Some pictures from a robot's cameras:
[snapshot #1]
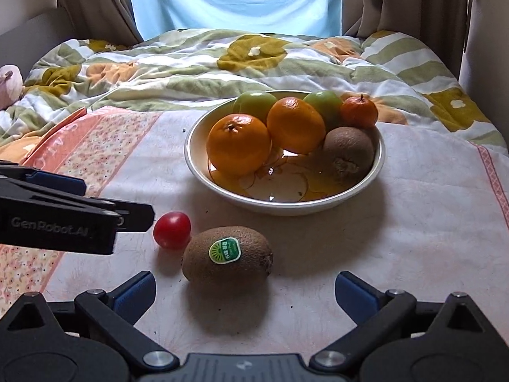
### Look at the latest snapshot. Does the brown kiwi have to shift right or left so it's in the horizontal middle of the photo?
Left

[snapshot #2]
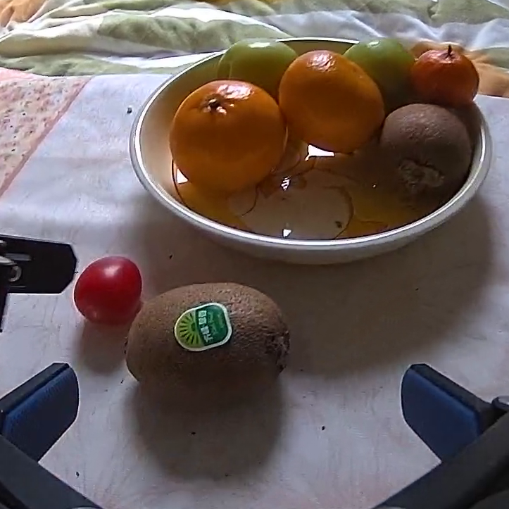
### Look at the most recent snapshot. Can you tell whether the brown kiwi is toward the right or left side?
Right

